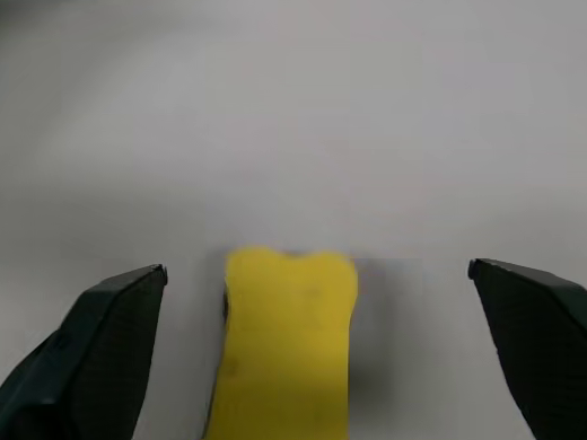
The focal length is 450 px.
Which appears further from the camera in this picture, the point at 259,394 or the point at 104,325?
the point at 259,394

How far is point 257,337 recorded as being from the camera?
0.108m

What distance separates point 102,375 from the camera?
2.61 inches

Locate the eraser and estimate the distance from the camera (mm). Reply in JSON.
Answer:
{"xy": [285, 376], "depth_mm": 103}

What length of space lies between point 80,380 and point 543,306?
0.248 ft

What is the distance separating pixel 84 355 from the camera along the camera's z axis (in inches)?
2.43

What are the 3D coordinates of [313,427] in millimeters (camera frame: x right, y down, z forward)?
(4, 47, 98)

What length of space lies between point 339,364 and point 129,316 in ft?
0.171

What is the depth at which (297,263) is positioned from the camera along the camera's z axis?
0.120 meters

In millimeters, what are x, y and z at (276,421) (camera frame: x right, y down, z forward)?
(-4, 45, 98)

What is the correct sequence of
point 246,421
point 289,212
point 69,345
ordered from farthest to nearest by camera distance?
point 289,212 → point 246,421 → point 69,345

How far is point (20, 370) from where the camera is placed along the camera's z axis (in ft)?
0.201

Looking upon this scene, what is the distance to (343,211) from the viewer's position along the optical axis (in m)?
0.144

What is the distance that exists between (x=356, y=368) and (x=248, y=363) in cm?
3.2

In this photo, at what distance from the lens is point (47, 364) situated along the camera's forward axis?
6.0 cm

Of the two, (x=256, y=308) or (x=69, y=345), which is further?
(x=256, y=308)

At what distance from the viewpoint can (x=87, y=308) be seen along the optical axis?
0.232 feet
